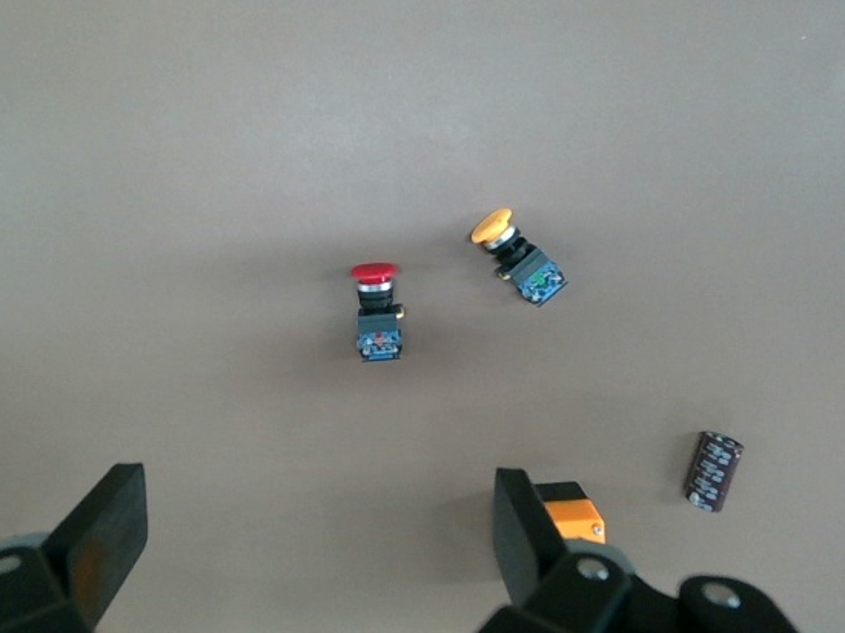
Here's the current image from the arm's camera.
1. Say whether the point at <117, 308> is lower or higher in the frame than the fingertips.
higher
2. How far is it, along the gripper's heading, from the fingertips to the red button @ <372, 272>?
33.3 cm
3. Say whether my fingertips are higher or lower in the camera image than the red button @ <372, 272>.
lower
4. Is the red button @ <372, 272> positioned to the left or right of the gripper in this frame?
right
